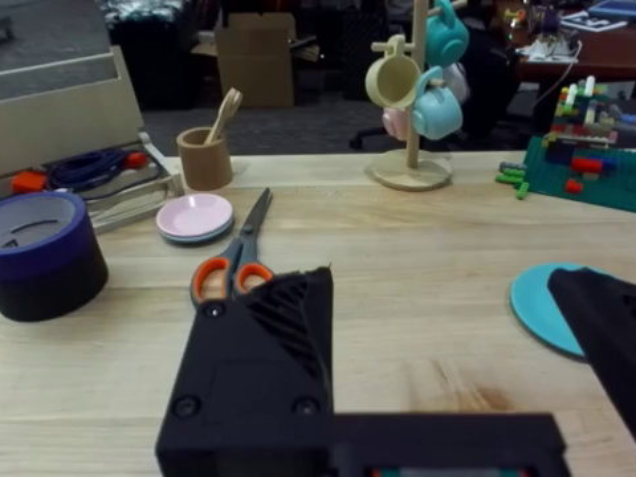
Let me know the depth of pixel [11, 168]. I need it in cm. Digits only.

57.8

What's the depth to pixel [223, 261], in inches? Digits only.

18.2

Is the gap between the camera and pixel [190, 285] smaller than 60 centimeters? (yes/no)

yes

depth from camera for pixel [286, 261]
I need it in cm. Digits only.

47.5

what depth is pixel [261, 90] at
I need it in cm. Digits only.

315.4

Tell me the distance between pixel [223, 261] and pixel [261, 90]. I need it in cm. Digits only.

287.9

